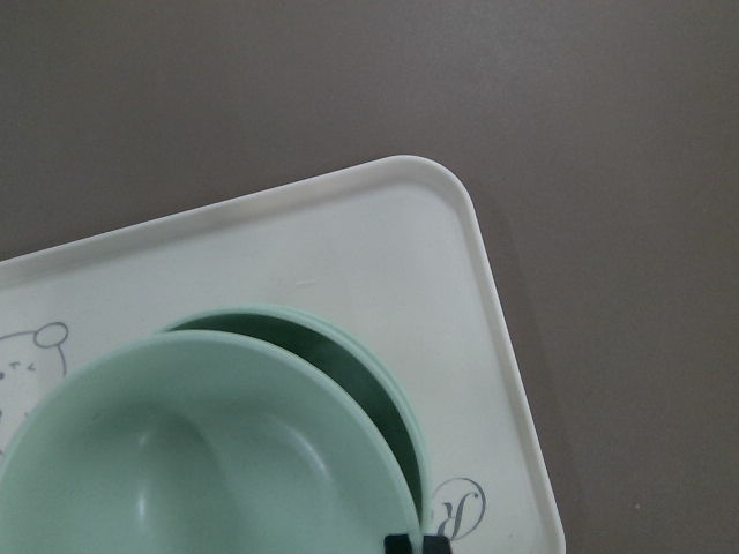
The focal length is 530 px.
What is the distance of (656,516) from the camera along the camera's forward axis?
0.803 feet

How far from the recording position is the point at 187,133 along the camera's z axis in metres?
0.28

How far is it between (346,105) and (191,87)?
85 millimetres

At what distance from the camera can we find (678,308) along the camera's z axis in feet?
0.83

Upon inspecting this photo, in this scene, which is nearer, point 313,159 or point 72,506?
point 72,506

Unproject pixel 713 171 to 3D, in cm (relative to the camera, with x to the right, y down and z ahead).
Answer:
(16.6, -5.1, 25.9)

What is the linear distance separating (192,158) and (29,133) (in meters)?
0.10

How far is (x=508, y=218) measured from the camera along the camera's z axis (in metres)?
0.26

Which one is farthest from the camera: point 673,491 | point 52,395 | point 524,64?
point 524,64

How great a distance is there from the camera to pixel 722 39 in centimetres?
26.5

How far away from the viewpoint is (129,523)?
198 millimetres

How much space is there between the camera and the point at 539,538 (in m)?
0.25

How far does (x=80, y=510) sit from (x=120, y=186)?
0.541 ft

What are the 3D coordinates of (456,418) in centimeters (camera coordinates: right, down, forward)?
(4.1, 6.8, 25.5)

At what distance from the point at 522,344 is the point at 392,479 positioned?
0.10 metres

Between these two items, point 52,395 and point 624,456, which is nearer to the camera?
point 52,395

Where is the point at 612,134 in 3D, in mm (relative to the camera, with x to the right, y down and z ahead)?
(120, -70, 265)

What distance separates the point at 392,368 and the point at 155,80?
20.0 cm

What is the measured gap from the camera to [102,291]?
0.912 ft

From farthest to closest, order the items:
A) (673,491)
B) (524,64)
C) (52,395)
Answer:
1. (524,64)
2. (673,491)
3. (52,395)

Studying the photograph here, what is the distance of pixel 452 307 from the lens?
10.27 inches

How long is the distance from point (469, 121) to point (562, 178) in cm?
5.5
